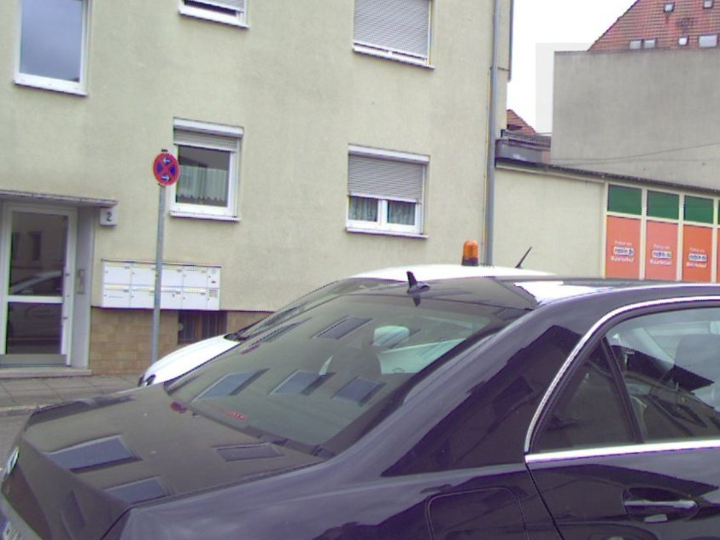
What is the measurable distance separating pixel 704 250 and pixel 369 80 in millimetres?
9137

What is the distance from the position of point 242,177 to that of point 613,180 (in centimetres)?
809

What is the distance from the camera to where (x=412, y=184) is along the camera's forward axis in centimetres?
1494

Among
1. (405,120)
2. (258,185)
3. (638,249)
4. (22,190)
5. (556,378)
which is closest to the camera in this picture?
(556,378)

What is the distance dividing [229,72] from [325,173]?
220 cm

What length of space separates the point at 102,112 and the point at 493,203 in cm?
714

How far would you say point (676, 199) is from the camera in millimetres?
18128

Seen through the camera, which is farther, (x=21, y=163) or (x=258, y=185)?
(x=258, y=185)

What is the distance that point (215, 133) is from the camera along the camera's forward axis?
13.2m

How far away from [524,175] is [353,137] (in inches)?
151

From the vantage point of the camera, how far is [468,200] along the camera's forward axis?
15.4m

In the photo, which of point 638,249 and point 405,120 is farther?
point 638,249

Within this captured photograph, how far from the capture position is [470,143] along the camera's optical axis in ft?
50.5

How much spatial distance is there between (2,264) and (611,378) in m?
12.6

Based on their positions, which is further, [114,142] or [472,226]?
[472,226]

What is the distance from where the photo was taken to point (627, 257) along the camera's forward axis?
57.2 feet

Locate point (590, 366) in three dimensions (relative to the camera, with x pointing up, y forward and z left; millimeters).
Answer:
(-388, 3444, -964)

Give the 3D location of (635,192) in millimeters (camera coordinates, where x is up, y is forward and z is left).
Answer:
(1572, 17424, -5823)

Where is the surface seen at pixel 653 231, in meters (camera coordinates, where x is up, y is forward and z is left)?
(0.79, 17.81, -6.38)

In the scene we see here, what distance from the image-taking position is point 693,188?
1838 cm

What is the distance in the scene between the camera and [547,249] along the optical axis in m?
16.4

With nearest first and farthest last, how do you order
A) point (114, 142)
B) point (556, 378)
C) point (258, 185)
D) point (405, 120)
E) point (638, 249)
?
point (556, 378)
point (114, 142)
point (258, 185)
point (405, 120)
point (638, 249)

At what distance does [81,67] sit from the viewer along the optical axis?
1220 cm
